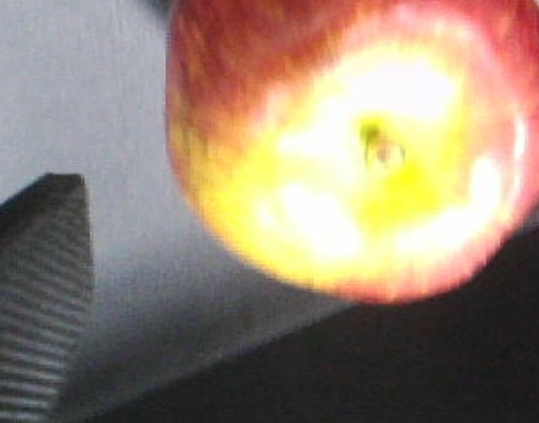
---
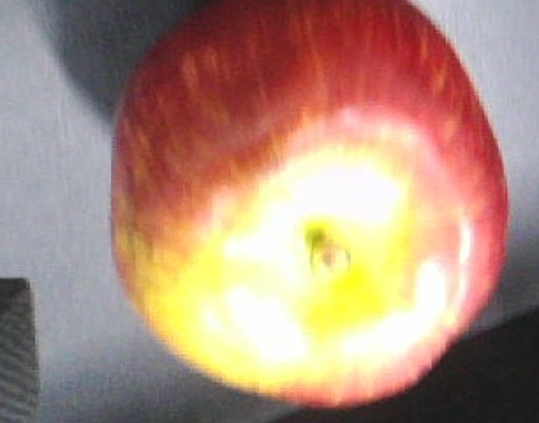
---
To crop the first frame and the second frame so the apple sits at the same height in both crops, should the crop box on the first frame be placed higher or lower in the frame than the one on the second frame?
higher
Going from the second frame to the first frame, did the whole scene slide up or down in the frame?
up
